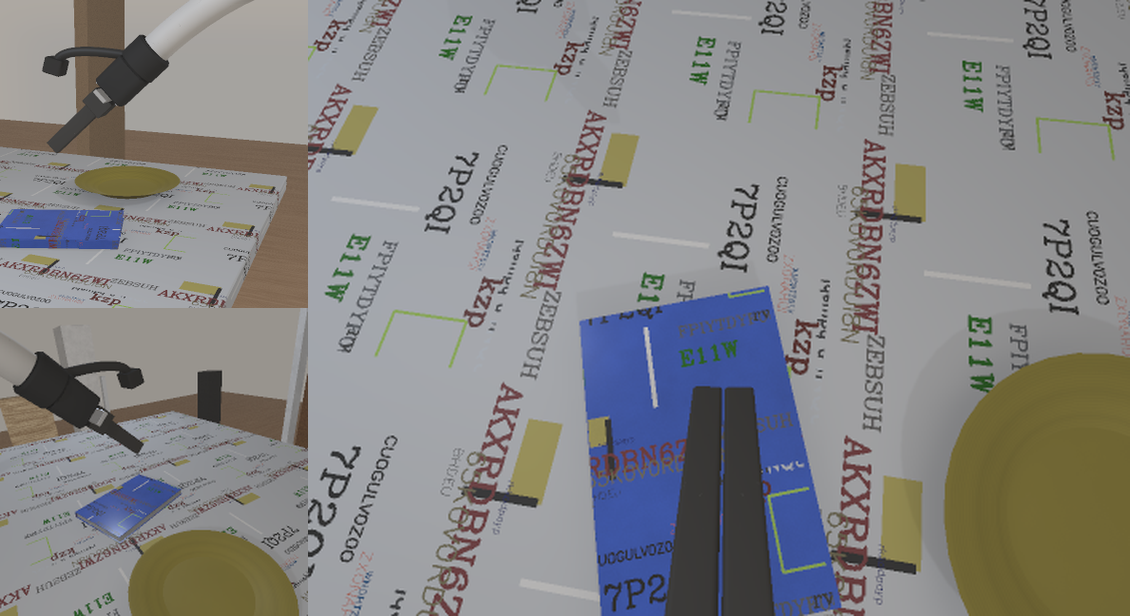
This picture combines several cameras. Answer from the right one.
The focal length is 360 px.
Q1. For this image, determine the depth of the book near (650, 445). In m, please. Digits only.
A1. 0.210

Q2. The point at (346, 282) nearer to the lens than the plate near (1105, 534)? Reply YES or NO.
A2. NO.

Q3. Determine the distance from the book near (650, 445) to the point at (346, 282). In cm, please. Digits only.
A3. 25.4

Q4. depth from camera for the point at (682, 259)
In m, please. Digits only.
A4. 0.260

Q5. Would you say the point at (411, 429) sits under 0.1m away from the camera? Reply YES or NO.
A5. NO.

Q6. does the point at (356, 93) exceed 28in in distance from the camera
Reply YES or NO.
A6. NO.

